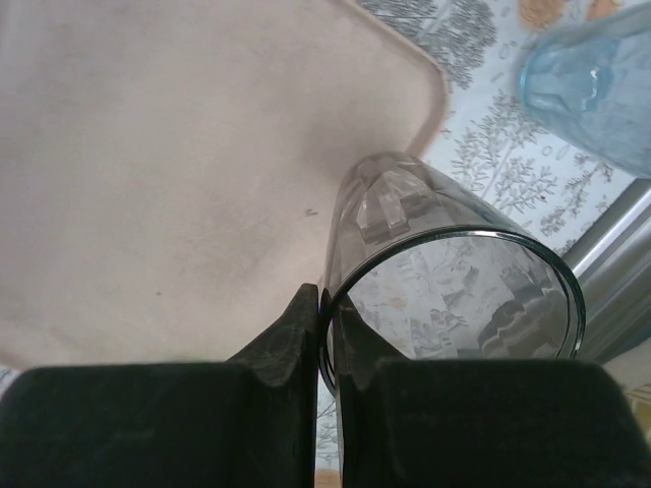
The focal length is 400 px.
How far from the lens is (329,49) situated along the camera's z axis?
0.247m

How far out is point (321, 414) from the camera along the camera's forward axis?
38.0cm

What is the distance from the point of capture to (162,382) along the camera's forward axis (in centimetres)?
3.3

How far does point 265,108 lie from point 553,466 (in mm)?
261

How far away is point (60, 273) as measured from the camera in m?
0.313

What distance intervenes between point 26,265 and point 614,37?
398 millimetres

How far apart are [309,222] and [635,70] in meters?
0.199

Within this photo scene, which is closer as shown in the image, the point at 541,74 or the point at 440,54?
the point at 541,74

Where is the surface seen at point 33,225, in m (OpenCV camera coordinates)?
(-0.217, -0.015, 0.296)

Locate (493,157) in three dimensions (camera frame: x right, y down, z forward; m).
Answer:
(0.120, -0.061, 0.277)

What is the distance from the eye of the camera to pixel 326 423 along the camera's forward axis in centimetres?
38.4

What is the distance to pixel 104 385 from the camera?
0.033m

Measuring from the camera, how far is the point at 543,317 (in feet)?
0.446

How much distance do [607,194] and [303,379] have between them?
0.996 ft

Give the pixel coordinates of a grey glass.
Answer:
[448, 265]

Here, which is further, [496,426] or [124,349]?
[124,349]

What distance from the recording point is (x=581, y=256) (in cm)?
30.9

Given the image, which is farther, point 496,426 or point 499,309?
point 499,309
